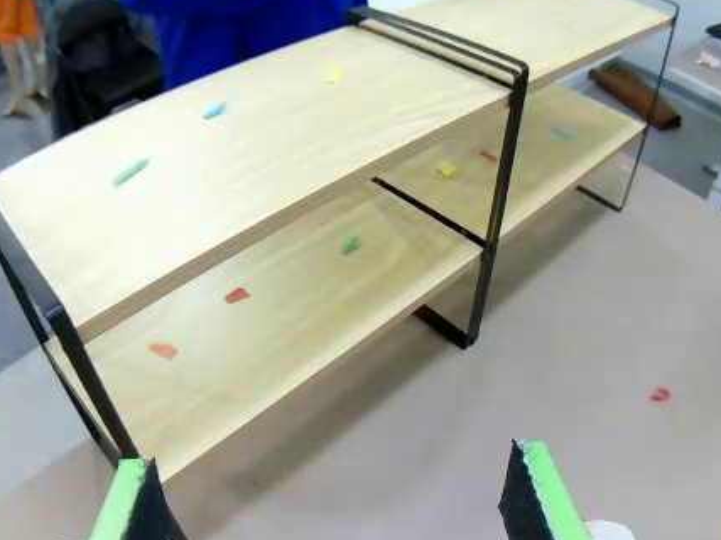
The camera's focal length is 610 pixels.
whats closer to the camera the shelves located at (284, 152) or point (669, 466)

The shelves located at (284, 152).

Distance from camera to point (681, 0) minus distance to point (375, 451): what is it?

219.1cm.

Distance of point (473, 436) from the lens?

64.5cm.

